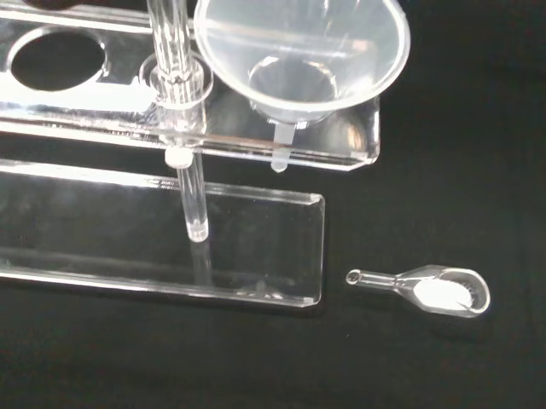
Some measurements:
Operator: Depth reading at point (386, 122), in millimeters? Tell me briefly.
Robot: The depth is 488 millimetres.
Operator: Depth reading at point (188, 57), in millimeters? Tell me briefly.
Robot: The depth is 246 millimetres.
Operator: Depth reading at point (394, 171), in millimeters? Tell me briefly.
Robot: The depth is 461 millimetres.
Operator: Depth reading at point (353, 314), in millimeters? Tell me briefly.
Robot: The depth is 395 millimetres.
Operator: Depth reading at point (235, 22), in millimeters? Tell me briefly.
Robot: The depth is 236 millimetres.
Operator: Depth reading at point (487, 144), in millimeters? Tell me briefly.
Robot: The depth is 484 millimetres.
